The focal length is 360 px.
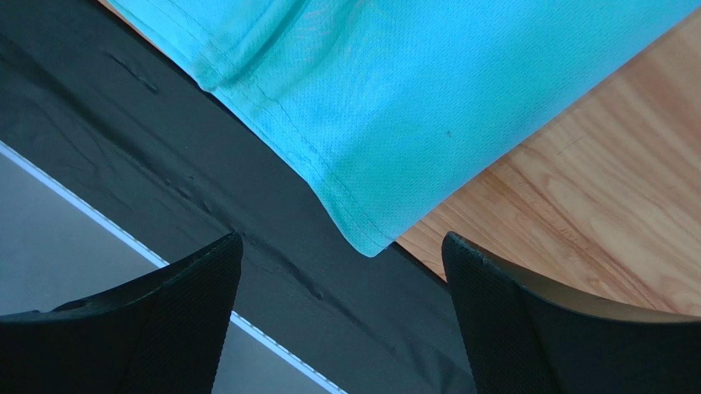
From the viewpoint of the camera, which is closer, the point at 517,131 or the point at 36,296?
the point at 517,131

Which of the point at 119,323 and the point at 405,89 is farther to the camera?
the point at 405,89

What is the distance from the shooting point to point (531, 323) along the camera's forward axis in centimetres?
7.9

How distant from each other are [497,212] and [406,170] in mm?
51

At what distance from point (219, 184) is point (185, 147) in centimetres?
2.7

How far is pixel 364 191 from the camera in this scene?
0.17 meters

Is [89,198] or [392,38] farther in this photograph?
[89,198]

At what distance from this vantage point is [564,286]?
90 millimetres

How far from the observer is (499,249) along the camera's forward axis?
0.18 m

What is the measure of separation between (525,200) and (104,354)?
6.51 inches

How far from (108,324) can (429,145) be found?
129 millimetres

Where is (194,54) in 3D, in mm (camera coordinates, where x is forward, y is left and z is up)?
(166, 74, 67)

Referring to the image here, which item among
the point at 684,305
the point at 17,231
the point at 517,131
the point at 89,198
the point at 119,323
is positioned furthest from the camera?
the point at 17,231

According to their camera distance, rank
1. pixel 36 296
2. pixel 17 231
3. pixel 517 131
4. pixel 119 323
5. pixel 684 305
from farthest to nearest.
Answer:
pixel 36 296, pixel 17 231, pixel 684 305, pixel 517 131, pixel 119 323

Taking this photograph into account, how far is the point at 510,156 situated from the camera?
0.16 m

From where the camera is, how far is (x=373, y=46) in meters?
0.15

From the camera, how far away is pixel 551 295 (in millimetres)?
82

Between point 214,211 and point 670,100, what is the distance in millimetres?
220

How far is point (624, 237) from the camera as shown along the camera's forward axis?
0.16 metres

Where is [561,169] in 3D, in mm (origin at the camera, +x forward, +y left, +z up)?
(156, -93, 12)

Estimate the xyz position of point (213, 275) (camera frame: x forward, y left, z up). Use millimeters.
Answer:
(117, 45, -26)

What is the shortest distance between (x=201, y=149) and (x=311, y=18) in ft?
0.30

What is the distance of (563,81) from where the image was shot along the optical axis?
0.14 metres
